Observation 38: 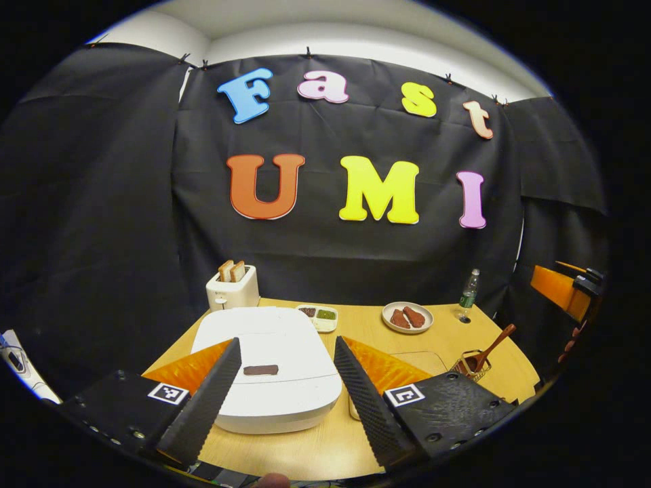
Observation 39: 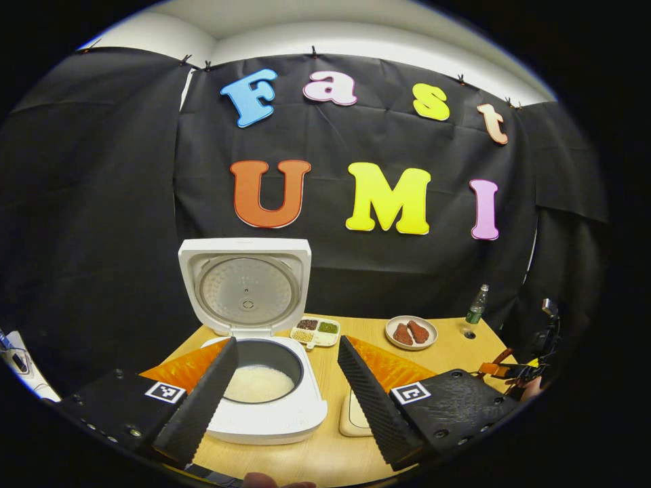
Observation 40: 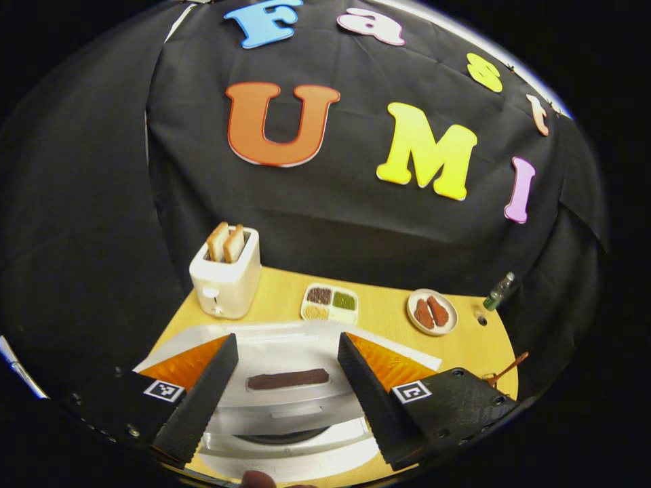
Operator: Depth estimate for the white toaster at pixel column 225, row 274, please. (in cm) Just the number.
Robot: 37.3
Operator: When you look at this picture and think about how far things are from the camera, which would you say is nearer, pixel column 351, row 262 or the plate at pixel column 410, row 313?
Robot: plate at pixel column 410, row 313
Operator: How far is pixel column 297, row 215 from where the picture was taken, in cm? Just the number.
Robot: 62.1
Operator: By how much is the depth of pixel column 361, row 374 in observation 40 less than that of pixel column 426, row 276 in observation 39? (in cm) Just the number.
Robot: 72.5
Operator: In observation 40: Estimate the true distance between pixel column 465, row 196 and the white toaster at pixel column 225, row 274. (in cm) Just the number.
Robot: 77.2
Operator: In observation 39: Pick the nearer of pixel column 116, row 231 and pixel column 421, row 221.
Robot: pixel column 116, row 231
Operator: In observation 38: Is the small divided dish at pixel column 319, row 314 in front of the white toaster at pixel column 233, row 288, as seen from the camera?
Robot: no
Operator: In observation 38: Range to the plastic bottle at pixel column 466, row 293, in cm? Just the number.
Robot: 62.6
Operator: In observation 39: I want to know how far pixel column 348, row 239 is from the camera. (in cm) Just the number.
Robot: 80.5
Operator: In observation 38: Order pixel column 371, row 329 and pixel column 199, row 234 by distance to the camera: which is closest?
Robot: pixel column 371, row 329
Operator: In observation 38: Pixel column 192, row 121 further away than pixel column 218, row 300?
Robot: yes
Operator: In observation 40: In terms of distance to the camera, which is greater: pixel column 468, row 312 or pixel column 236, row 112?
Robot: pixel column 468, row 312
